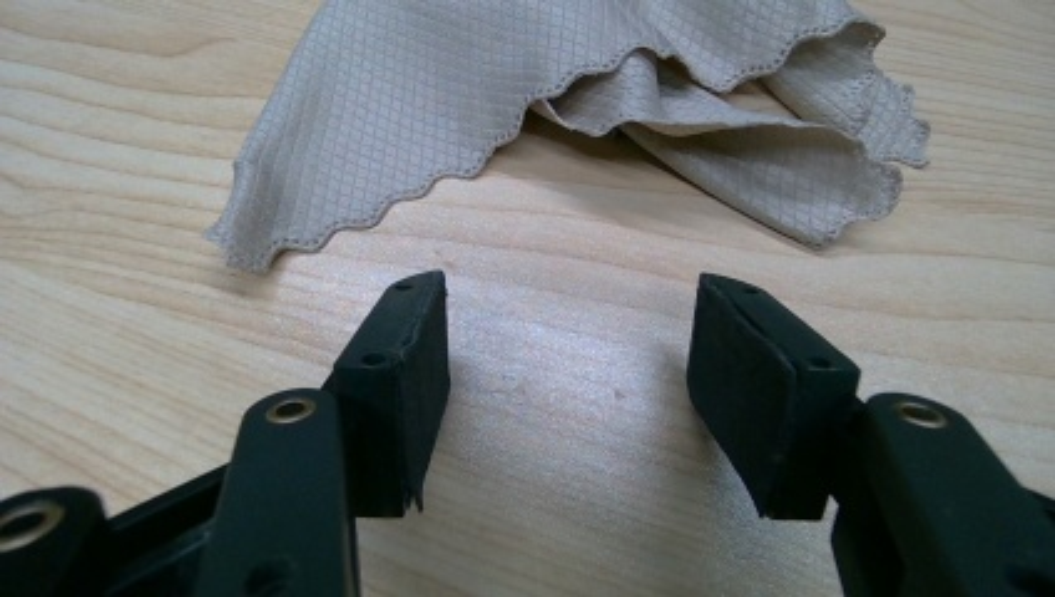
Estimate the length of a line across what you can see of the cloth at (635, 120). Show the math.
Actual span: about 17.4 cm
Opposite edges: (248, 137), (911, 108)
Span in the image = sqrt((911 - 248)^2 + (137 - 108)^2) = 664 px
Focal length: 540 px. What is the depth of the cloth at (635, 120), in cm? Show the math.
Depth = focal length * actual span / span in the image = 540 * 17.4 / 664 = 14.2 cm
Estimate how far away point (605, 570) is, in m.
0.090
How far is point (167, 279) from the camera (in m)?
0.119
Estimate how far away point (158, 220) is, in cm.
12.7
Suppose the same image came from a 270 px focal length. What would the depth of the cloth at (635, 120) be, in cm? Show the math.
Depth = focal length * actual span / span in the image = 270 * 17.4 / 664 = 7.1 cm
